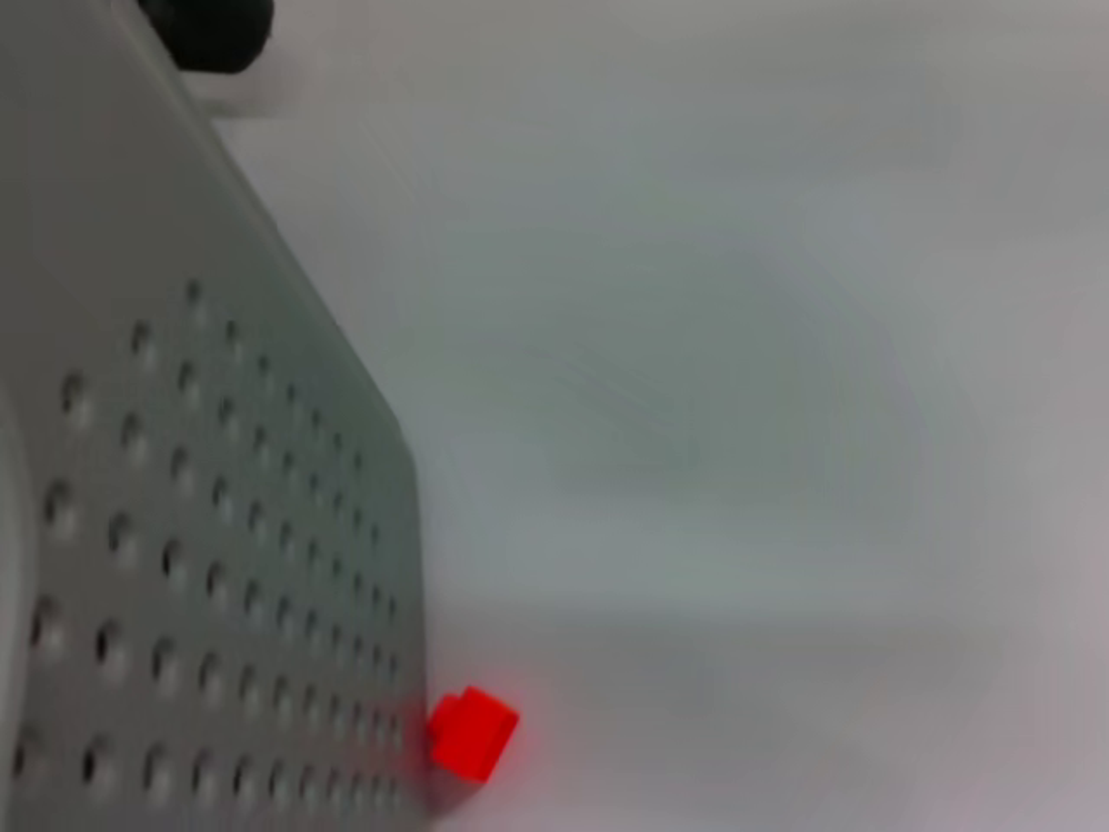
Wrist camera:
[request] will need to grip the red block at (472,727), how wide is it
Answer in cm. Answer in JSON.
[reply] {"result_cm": 1.5}
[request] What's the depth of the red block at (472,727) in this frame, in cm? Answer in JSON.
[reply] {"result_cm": 19.8}
